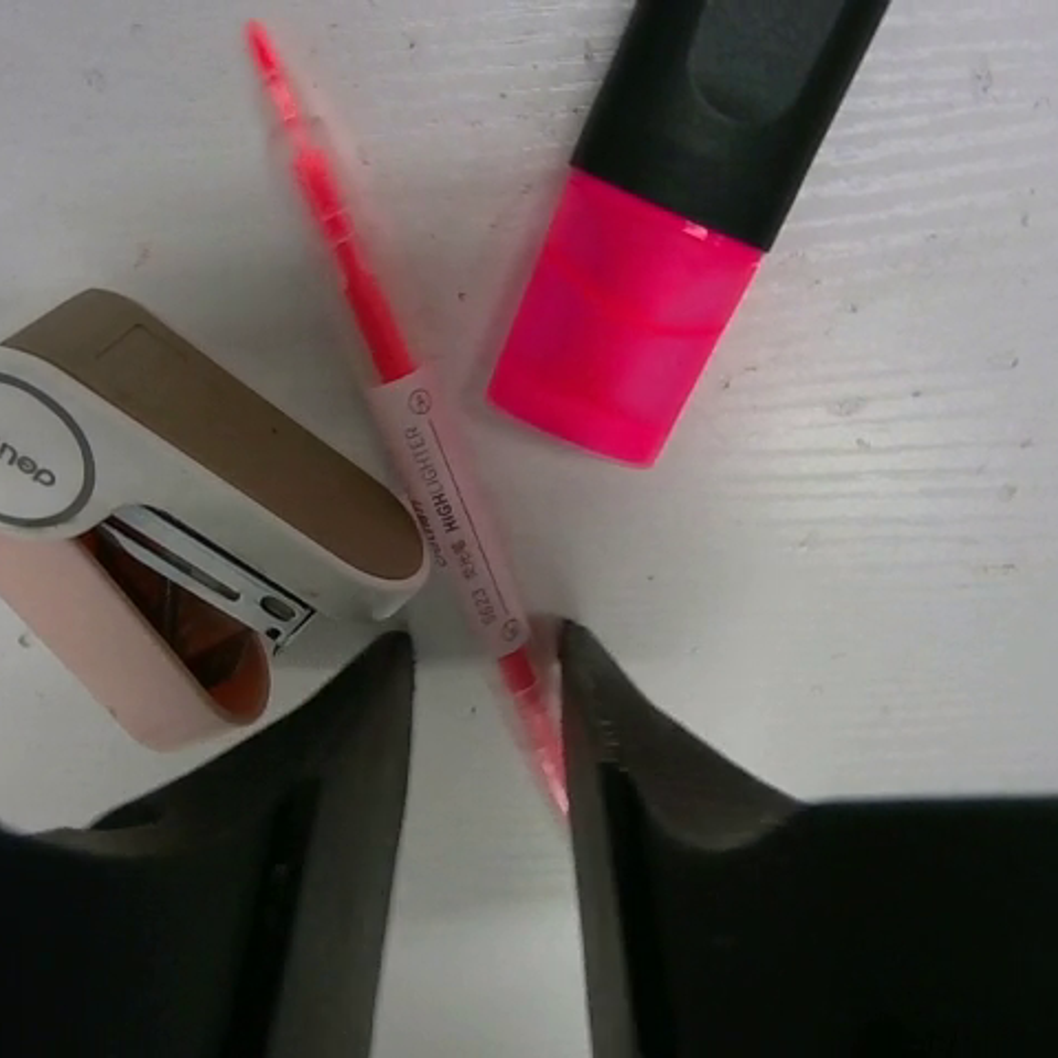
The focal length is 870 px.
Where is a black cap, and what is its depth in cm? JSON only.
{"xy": [717, 104], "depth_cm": 9.7}
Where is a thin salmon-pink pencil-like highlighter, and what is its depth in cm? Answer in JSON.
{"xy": [428, 452], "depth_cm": 13.2}
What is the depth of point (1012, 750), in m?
0.16
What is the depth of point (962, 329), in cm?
12.5
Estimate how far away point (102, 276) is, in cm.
12.1
